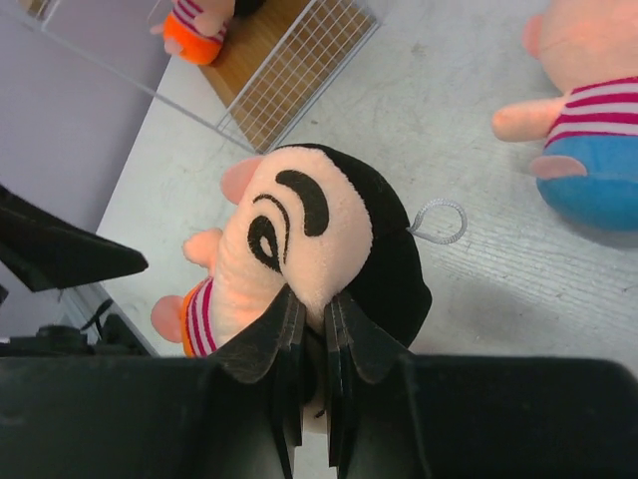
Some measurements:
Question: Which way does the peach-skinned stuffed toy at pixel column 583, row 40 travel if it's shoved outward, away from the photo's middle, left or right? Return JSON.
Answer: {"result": "right"}

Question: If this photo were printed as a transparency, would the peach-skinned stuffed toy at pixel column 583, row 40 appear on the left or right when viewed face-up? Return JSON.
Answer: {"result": "right"}

